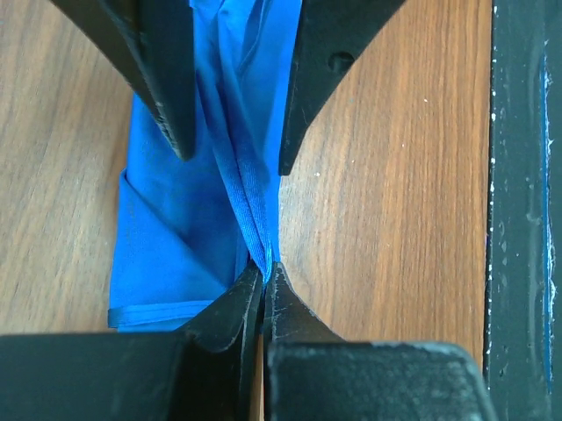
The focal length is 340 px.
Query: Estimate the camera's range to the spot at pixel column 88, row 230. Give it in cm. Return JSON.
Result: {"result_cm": 18.1}
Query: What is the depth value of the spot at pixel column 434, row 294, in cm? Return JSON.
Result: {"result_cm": 25.1}
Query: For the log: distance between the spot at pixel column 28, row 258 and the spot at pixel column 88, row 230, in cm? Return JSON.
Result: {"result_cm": 3.0}
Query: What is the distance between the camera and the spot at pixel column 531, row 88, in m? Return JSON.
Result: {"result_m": 0.321}
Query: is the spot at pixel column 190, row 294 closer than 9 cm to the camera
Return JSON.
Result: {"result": false}
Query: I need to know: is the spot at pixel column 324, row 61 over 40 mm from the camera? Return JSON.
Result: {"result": true}
